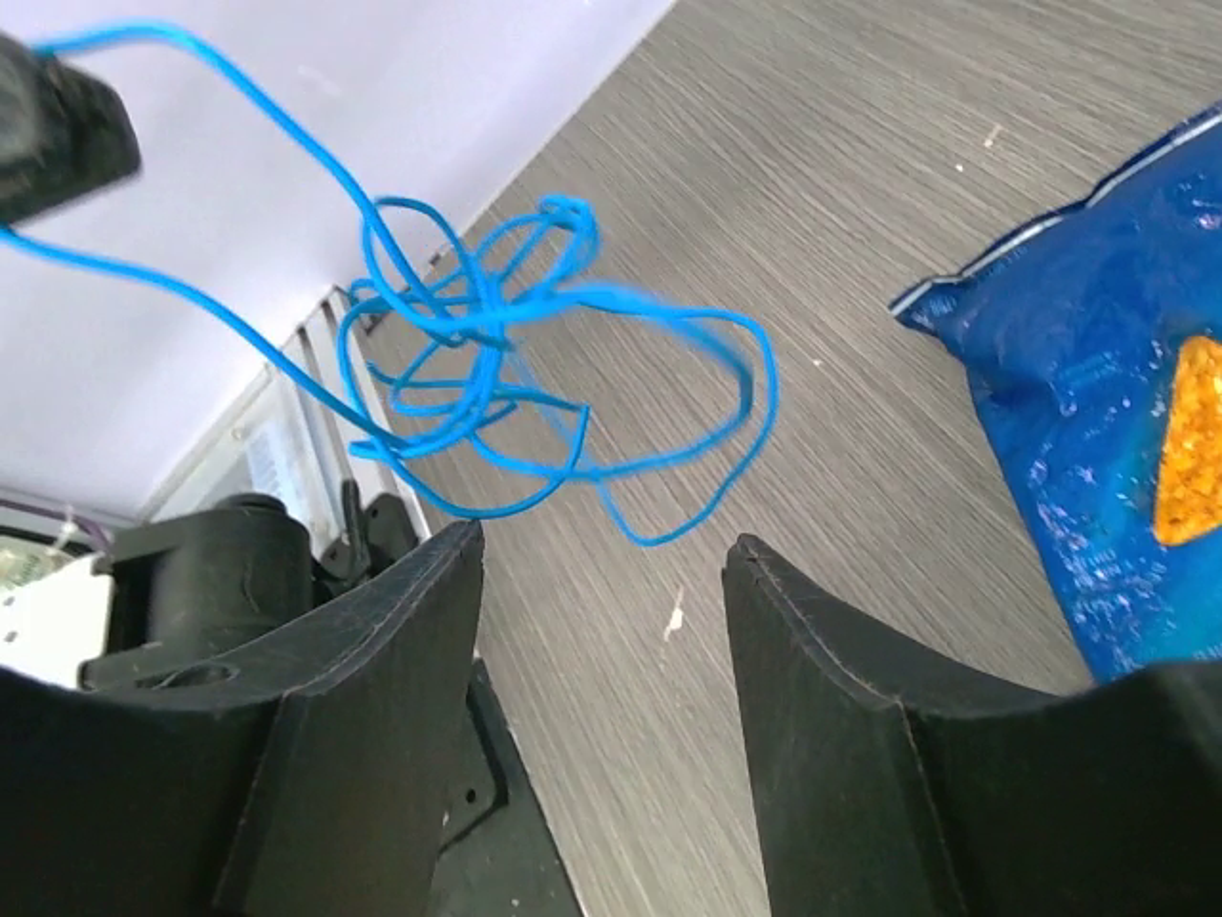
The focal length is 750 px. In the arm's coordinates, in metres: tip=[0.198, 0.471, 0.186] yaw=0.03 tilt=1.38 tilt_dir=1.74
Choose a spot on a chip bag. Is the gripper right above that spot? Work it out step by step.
Chip bag: at (1083, 325)
Where the gripper would land: (857, 676)
Gap right in the image ≈ 0.098 m
Gap up in the image ≈ 0.090 m
Image right, in the arm's axes = (cos(yaw), sin(yaw)) = (cos(0.03), sin(0.03)) = (1.000, 0.030)
Image up, in the arm's axes = (-sin(yaw), cos(yaw)) = (-0.030, 1.000)
Move = gap right × image right + gap up × image up = 0.098 × (1.000, 0.030) + 0.090 × (-0.030, 1.000) = (0.095, 0.093) m
Target = tip + move = (0.198, 0.471) + (0.095, 0.093) = (0.293, 0.564) m
Length of the move = √(0.095² + 0.093²) = 0.133 m
Lined up (within 0.02 m)? 0.133 ≥ 0.02, so no
